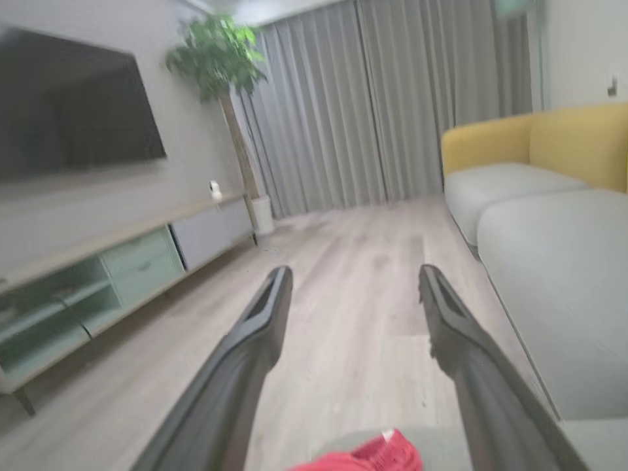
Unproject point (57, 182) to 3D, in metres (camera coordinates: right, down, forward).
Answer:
(-1.363, -0.280, 1.846)

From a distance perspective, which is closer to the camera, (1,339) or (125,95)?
(1,339)

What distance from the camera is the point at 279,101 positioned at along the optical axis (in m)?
3.596

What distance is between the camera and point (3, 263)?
157.1cm

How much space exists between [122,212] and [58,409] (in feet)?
4.102

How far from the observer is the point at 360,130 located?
11.387 feet

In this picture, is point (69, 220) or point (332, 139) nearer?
point (69, 220)

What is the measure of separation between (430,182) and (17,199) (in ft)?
10.683

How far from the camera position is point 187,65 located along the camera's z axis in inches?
107.84

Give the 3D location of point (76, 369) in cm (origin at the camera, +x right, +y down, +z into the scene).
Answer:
(-109.7, 62.3, 155.1)

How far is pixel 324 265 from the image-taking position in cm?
207.3

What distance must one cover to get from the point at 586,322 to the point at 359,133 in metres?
3.222

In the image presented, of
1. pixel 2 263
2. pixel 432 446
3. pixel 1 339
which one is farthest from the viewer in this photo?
pixel 2 263

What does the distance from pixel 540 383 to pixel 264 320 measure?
97.8 cm

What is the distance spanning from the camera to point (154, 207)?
2431 mm

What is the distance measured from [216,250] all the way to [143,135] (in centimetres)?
91.1

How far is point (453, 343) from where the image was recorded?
0.072 meters

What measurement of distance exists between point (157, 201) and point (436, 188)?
2.664 metres

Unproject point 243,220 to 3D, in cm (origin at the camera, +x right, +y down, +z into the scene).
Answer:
(-57.9, -12.5, 275.0)

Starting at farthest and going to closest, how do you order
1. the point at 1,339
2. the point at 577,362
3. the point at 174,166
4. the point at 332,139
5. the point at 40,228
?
1. the point at 332,139
2. the point at 174,166
3. the point at 40,228
4. the point at 1,339
5. the point at 577,362

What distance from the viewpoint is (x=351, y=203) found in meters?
3.741

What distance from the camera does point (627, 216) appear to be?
0.829 m
